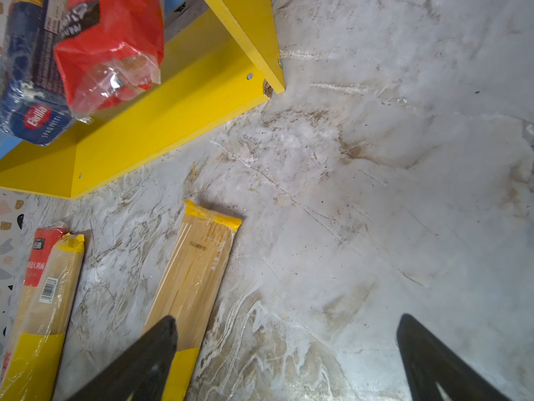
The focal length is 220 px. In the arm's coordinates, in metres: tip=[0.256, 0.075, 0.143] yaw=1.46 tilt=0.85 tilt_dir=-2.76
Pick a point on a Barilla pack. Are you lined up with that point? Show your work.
Barilla pack: pixel (35, 117)
Spot straight below the gripper: (351, 291)
Gap right in the image ≈ -0.205 m
Gap up in the image ≈ 0.130 m
Image right, in the arm's axes = (cos(yaw), sin(yaw)) = (cos(1.46), sin(1.46)) = (0.111, 0.994)
Image up, in the arm's axes = (-sin(yaw), cos(yaw)) = (-0.994, 0.111)
Move = gap right × image right + gap up × image up = -0.205 × (0.111, 0.994) + 0.130 × (-0.994, 0.111) = (-0.152, -0.189) m
New position = tip + move = (0.256, 0.075) + (-0.152, -0.189) = (0.104, -0.114) m
Distance to move = √((-0.152)² + (-0.189)²) = 0.243 m
Lined up (within 0.02 m)? 0.243 ≥ 0.02, so no
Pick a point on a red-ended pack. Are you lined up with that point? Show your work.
Red-ended pack: pixel (108, 50)
Spot straight below the gripper: (351, 291)
Gap right in the image ≈ -0.095 m
Gap up in the image ≈ 0.139 m
Image right, in the arm's axes = (cos(yaw), sin(yaw)) = (cos(1.46), sin(1.46)) = (0.111, 0.994)
Image up, in the arm's axes = (-sin(yaw), cos(yaw)) = (-0.994, 0.111)
Move = gap right × image right + gap up × image up = -0.095 × (0.111, 0.994) + 0.139 × (-0.994, 0.111) = (-0.149, -0.079) m
New position = tip + move = (0.256, 0.075) + (-0.149, -0.079) = (0.107, -0.004) m
Distance to move = √((-0.149)² + (-0.079)²) = 0.169 m
Lined up (within 0.02 m)? 0.169 ≥ 0.02, so no
